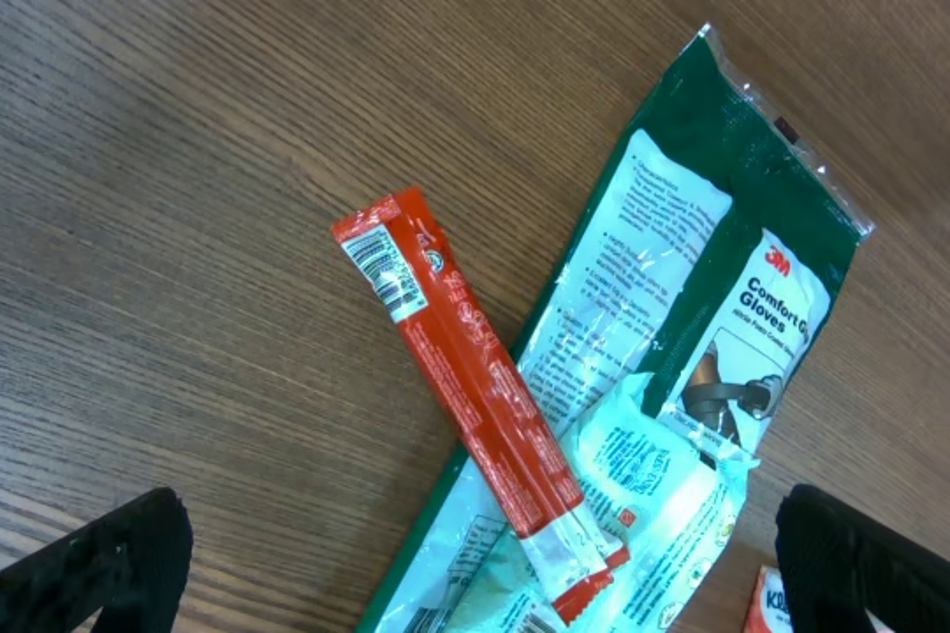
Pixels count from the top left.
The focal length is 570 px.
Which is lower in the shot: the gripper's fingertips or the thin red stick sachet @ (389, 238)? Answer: In the shot, the gripper's fingertips appear lower than the thin red stick sachet @ (389, 238).
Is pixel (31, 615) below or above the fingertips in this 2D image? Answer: In the 2D image, pixel (31, 615) is below the fingertips.
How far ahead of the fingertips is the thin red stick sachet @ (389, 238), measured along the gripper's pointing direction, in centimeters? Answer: The thin red stick sachet @ (389, 238) lies ahead of the gripper tips, along the gripper axis, by 11 cm.
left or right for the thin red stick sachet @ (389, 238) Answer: Compared with the jaws, the thin red stick sachet @ (389, 238) is off to the left.
